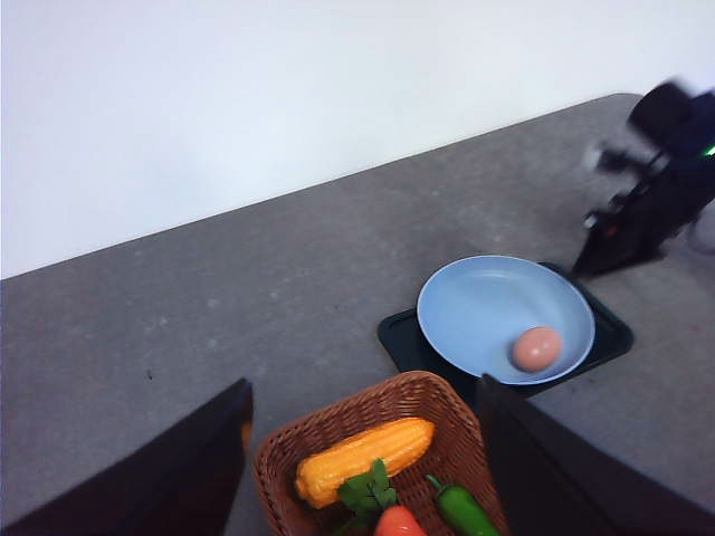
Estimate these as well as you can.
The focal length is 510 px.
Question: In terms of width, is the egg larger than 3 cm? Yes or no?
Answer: Yes

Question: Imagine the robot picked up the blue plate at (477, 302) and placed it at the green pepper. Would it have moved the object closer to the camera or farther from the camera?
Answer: Closer

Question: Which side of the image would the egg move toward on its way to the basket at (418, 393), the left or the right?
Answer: Left

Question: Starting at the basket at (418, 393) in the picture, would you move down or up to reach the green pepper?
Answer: Down

